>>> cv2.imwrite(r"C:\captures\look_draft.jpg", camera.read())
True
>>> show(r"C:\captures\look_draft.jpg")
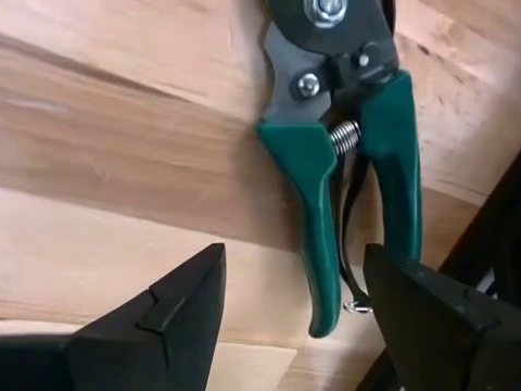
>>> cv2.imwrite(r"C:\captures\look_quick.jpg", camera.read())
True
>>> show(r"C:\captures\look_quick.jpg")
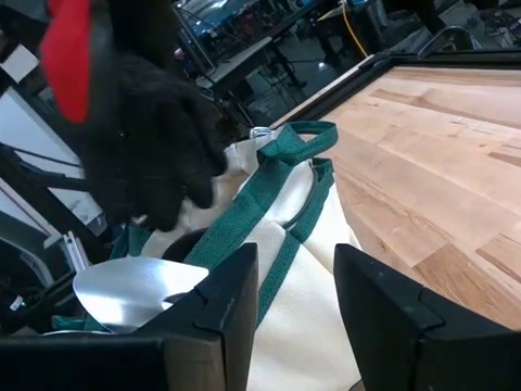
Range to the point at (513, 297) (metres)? 0.228 metres
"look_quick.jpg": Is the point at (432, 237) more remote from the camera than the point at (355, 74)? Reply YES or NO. NO
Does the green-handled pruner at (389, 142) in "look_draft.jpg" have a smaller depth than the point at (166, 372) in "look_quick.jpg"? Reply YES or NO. NO
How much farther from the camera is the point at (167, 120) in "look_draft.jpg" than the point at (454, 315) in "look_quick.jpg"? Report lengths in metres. 0.055 metres
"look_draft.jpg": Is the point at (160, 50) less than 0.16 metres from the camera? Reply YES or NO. YES
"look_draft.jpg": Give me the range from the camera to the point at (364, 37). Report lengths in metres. 0.105 metres
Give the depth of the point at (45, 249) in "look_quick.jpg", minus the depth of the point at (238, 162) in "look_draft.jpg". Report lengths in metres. 1.981 metres
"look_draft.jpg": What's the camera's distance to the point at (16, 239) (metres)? 0.123 metres
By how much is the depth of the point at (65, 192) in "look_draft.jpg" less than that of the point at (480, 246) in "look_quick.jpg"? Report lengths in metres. 0.152 metres
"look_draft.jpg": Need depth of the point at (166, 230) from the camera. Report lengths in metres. 0.132 metres
